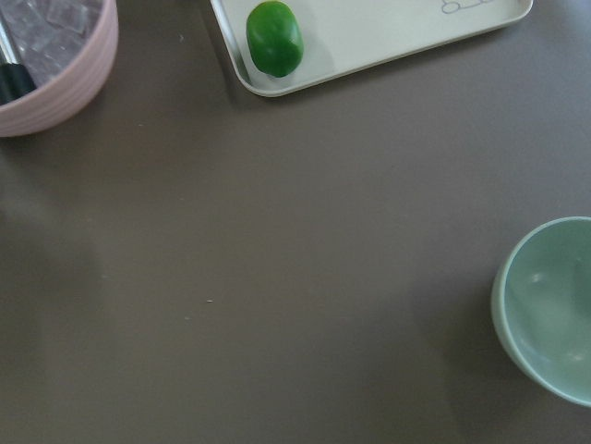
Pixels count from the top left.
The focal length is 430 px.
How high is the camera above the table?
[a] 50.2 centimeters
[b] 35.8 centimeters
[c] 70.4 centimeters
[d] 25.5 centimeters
b
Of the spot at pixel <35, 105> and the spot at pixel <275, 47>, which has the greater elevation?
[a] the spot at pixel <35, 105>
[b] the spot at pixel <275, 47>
a
